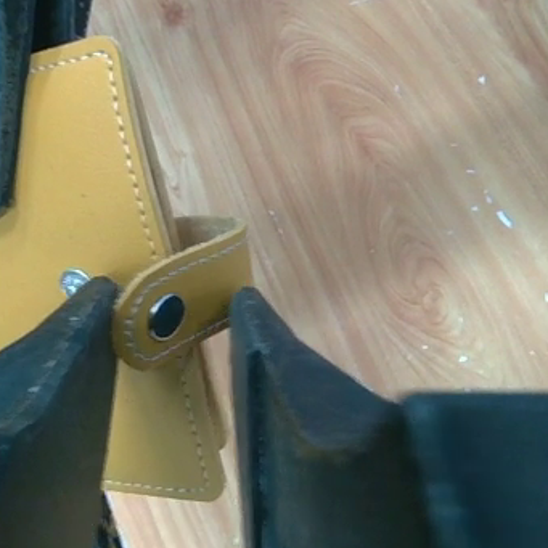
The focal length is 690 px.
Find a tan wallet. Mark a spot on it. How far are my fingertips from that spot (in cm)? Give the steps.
Where the fingertips would meet: pixel (172, 295), depth ≈ 14.9 cm
Tan wallet: pixel (85, 227), depth ≈ 14.5 cm
Forward = object depth − fingertip depth = 14.5 − 14.9 = -0.4 cm
Right of the fingertips ≈ -1.8 cm
Down from the fingertips ≈ -1.5 cm
Distance = √(forward² + right² + down²) = √((-0.4)² + (-1.8)² + (-1.5)²) = 2.4 cm
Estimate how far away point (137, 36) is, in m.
0.37
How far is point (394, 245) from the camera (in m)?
0.31
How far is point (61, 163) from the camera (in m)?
0.14
